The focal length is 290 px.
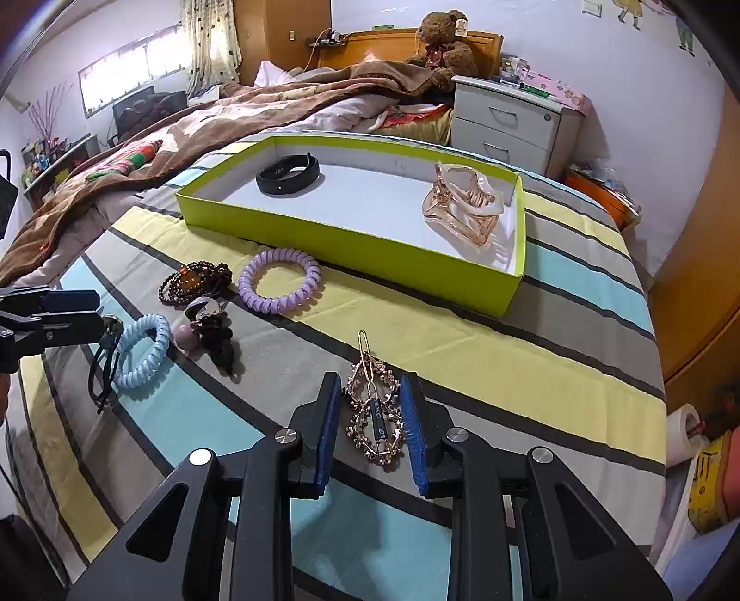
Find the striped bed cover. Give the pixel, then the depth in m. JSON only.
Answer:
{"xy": [532, 361], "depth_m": 0.133}

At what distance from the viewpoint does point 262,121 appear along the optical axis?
0.674 m

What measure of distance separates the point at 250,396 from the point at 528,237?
0.228 metres

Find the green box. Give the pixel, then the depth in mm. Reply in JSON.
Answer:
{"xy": [352, 241], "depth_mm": 153}

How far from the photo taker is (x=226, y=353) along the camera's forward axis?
0.129m

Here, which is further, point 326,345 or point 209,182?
point 209,182

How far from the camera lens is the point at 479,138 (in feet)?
2.670

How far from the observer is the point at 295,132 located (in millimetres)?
384

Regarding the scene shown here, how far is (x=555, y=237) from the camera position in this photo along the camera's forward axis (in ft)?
0.672

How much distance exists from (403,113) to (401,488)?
1.061m

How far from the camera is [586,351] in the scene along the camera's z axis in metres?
0.134

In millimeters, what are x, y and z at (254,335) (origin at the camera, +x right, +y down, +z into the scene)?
(-62, 14, 147)

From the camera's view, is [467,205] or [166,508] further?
[467,205]

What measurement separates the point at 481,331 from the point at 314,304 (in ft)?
0.306

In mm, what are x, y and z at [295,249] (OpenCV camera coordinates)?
(-47, -39, 178)

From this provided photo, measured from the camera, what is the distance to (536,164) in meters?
0.713

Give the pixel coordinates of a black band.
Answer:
(289,174)

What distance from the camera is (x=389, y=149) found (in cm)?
24.7

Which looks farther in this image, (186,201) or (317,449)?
(186,201)

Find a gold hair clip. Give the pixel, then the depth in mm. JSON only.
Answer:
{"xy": [373, 407], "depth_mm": 119}
